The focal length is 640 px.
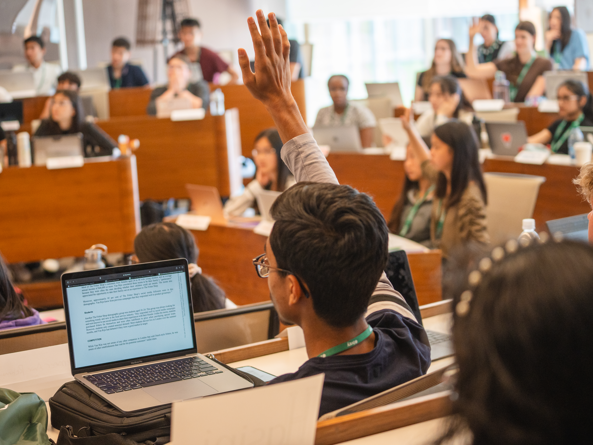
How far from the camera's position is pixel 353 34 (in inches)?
404

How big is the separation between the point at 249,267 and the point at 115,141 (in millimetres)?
2212

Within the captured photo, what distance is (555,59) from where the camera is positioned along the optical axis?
6.64 metres

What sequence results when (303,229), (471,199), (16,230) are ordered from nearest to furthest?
(303,229) → (471,199) → (16,230)

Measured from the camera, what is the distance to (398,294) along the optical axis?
1349mm

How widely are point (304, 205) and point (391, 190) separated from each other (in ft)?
12.6

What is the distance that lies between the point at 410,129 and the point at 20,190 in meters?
2.44

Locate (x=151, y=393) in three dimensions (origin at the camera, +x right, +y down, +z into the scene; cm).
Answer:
(-27, 32, 119)

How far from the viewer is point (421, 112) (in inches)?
226

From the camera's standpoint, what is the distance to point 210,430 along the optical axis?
758 mm

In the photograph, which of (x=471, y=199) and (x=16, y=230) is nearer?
(x=471, y=199)

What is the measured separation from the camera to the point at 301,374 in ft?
3.38

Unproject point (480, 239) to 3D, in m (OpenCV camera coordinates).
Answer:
(0.86, 0.08, 3.01)

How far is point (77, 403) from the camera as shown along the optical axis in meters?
1.14

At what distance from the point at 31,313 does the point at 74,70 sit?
20.0ft

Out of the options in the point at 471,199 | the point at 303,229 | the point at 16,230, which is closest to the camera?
the point at 303,229

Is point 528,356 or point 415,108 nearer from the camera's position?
point 528,356

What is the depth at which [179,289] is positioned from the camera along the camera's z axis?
139cm

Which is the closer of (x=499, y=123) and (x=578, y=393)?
(x=578, y=393)

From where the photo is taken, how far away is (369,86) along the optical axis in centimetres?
687

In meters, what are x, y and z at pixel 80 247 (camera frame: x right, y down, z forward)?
(-1.39, 0.16, 4.09)

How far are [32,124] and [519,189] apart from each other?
11.9 ft

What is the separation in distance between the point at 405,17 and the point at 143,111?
539cm
